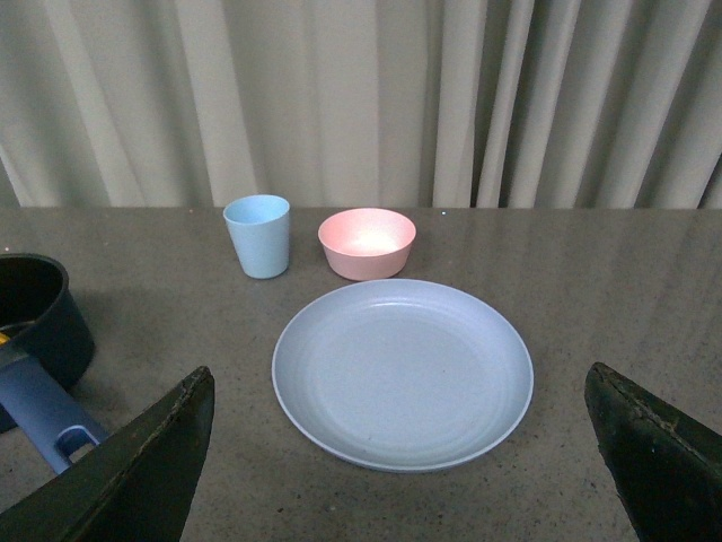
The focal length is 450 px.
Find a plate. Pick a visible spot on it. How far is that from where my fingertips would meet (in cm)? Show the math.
Where the fingertips would meet: pixel (396, 377), depth ≈ 10.0 cm
Plate: pixel (402, 375), depth ≈ 40.6 cm
Forward = object depth − fingertip depth = 40.6 − 10.0 = 30.6 cm
Right of the fingertips ≈ 2.9 cm
Down from the fingertips ≈ 6.7 cm
Straight-line distance = √(forward² + right² + down²) = √(30.6² + 2.9² + 6.7²) = 31.5 cm
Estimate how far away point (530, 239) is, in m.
0.624
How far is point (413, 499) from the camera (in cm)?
31.5
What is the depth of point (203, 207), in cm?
76.0
